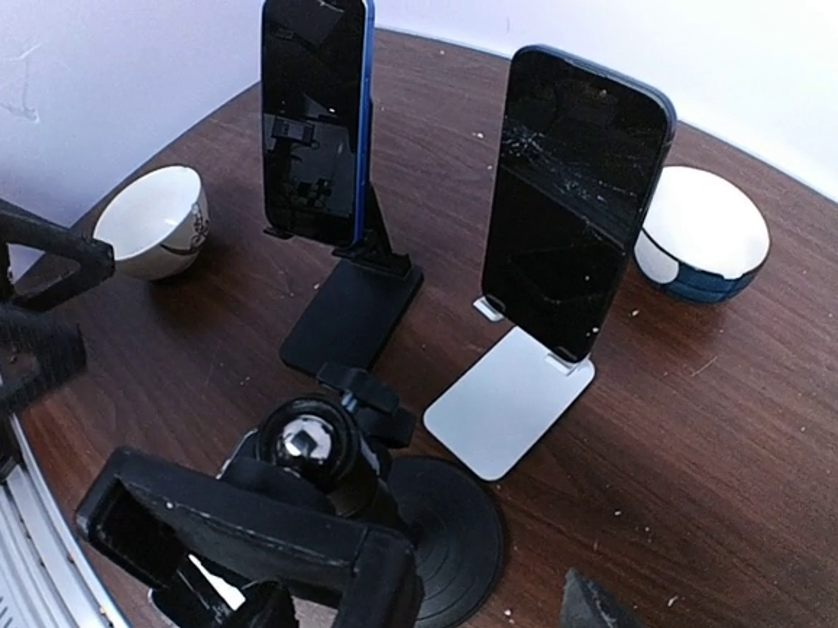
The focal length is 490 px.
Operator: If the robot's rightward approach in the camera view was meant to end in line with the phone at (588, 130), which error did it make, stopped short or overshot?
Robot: stopped short
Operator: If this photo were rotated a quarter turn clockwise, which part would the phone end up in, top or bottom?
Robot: bottom
